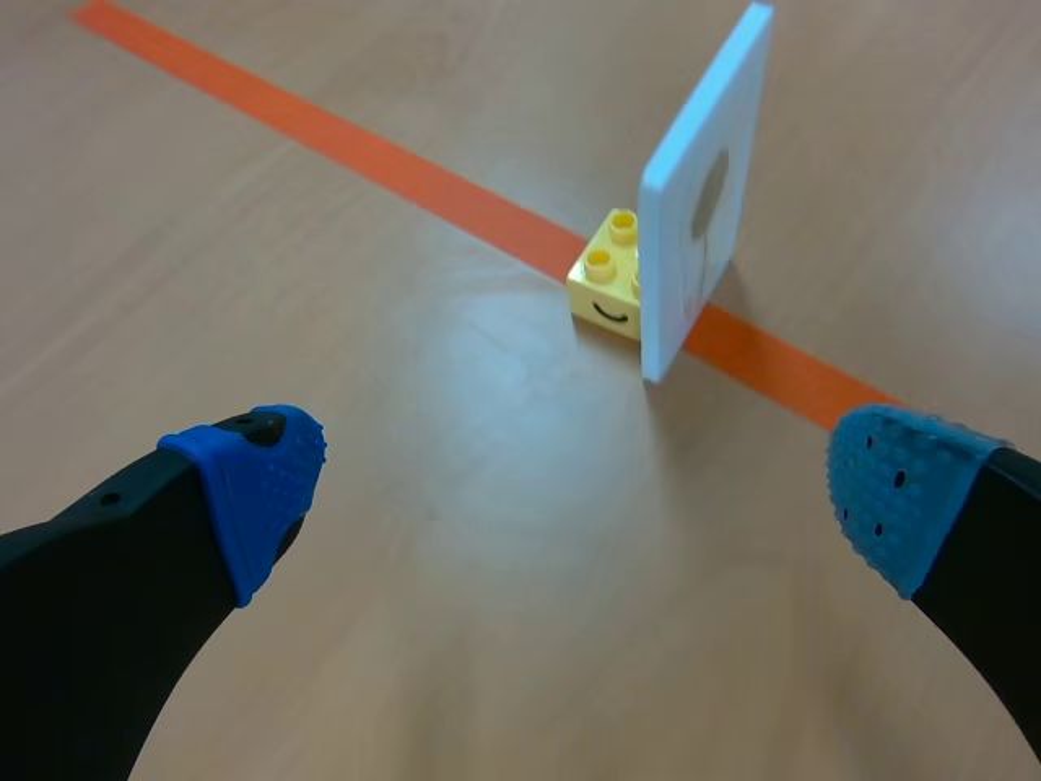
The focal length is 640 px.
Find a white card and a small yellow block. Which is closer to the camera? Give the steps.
White card: at (695, 174), depth ≈ 14.6 cm
Small yellow block: at (605, 275), depth ≈ 19.4 cm
Compare the depths: 14.6 < 19.4
Answer: white card
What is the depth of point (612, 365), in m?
0.206
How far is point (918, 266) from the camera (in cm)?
20.7
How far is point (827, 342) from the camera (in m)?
0.199
